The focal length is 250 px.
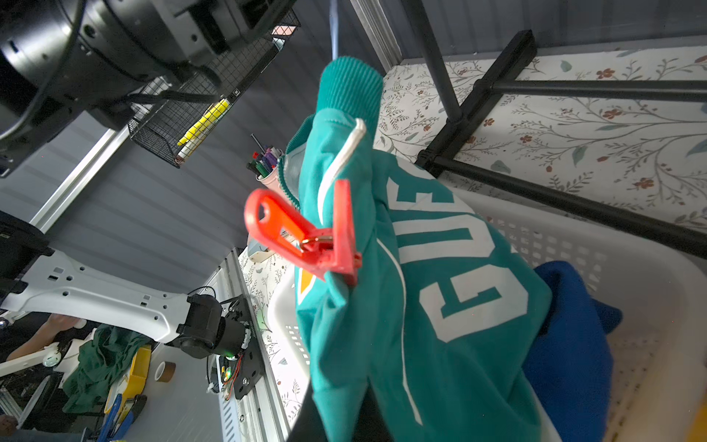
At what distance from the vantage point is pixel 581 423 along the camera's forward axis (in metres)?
0.148

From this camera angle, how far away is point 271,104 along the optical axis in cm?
65.1

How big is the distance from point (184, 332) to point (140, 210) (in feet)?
1.159

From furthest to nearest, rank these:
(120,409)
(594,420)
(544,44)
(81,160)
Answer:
(120,409), (81,160), (544,44), (594,420)

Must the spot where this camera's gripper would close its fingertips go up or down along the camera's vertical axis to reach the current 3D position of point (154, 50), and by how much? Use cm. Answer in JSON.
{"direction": "up", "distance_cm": 14.4}

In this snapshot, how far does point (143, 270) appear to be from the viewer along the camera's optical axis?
0.656 m

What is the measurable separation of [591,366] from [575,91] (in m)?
0.340

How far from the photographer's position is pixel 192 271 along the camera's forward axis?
2.364 ft

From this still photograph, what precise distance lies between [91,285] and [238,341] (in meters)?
0.246

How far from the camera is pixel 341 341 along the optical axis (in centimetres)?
7.1

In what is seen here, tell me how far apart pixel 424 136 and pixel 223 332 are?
1.750ft

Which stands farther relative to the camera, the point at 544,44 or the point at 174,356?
the point at 174,356

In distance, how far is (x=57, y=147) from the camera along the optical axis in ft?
1.632

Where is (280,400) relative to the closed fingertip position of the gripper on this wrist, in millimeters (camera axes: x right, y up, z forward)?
(-102, -226, 305)

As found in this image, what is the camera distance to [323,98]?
117mm

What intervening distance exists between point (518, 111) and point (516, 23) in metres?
0.196

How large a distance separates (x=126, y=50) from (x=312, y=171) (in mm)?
141

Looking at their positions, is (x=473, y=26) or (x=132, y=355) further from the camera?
(x=132, y=355)

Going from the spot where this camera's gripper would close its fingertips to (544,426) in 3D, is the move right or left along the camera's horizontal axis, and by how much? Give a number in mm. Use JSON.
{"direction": "right", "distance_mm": 111}

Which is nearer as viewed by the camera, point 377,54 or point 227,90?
point 227,90

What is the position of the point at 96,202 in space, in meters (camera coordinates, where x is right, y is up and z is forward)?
(-0.552, 0.029, 0.554)

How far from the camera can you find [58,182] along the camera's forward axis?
1.701 ft

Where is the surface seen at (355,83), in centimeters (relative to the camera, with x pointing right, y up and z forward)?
(0.6, 5.7, 11.3)

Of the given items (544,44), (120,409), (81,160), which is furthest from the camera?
(120,409)

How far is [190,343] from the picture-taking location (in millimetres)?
421

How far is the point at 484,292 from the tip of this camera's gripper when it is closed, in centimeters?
10.7

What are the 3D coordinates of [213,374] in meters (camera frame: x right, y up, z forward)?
(-0.267, -0.304, 0.513)
